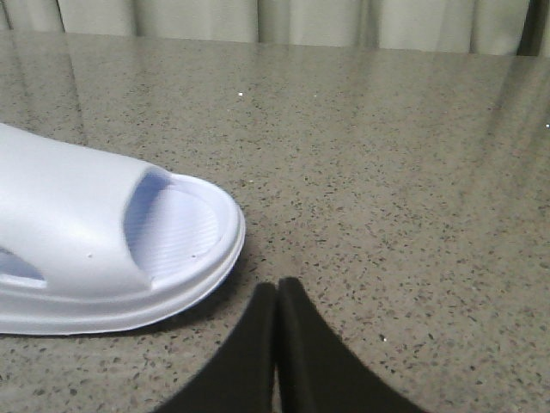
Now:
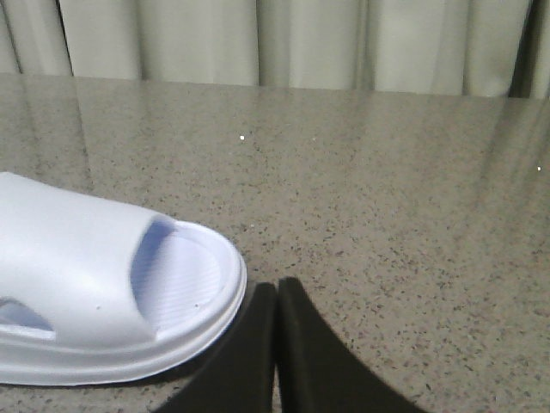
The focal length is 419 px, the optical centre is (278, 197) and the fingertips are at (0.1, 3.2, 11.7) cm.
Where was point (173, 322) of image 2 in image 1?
[169, 272]
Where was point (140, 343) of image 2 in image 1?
[135, 293]
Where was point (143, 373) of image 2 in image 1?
[140, 323]
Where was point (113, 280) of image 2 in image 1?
[105, 231]
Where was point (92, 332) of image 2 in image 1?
[85, 281]
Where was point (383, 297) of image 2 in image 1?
[386, 250]
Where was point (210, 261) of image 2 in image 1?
[208, 214]
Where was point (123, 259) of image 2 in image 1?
[115, 210]
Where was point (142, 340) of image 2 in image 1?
[137, 289]
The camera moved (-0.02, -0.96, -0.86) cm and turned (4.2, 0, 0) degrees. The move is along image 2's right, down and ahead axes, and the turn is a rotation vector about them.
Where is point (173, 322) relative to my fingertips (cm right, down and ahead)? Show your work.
Same point in image 1: (169, 272)
Lens distortion: small
With the camera's turn undone = (169, 272) rotated by (-4.2, 0, 0) degrees = (167, 304)
Shift in y = 304 - 322 = -18 px
Pixels from centre = 304 - 197 = 107 px
Depth = (focal length · move down - pixels from centre · move ahead) / shift = (419 · (-0.96) - 107 · (-0.86)) / (-18) = (-402.24 - (-92.02)) / (-18) = -310.22 / (-18) = 17.2 cm
Right of the camera = (x - centre x) · depth / focal length = (173 - 278) · 17.2 / 419 = -4.3 cm
Down from the camera = (y - centre y) · depth / focal length = (322 - 197) · 17.2 / 419 = 5.1 cm
From the fingertips = (right, down, depth) - fingertips = (-4.3, 5.1, 17.2) - (0.1, 3.2, 11.7) = (-4.4, 1.9, 5.5) cm
Would closing now pinch that exact spot? no
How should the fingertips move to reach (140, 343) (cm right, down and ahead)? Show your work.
Same point in image 1: (135, 293)
Lens distortion: small
With the camera's turn undone = (135, 293) rotated by (-4.2, 0, 0) degrees = (132, 326)
Shift in y = 326 - 343 = -17 px
Pixels from centre = 326 - 197 = 129 px
Depth = (focal length · move down - pixels from centre · move ahead) / shift = (419 · (-0.96) - 129 · (-0.86)) / (-17) = (-402.24 - (-110.94)) / (-17) = -291.3 / (-17) = 17.1 cm
Right of the camera = (x - centre x) · depth / focal length = (140 - 278) · 17.1 / 419 = -5.6 cm
Down from the camera = (y - centre y) · depth / focal length = (343 - 197) · 17.1 / 419 = 6.0 cm
From the fingertips = (right, down, depth) - fingertips = (-5.6, 6.0, 17.1) - (0.1, 3.2, 11.7) = (-5.7, 2.8, 5.4) cm
Would closing now pinch that exact spot? no
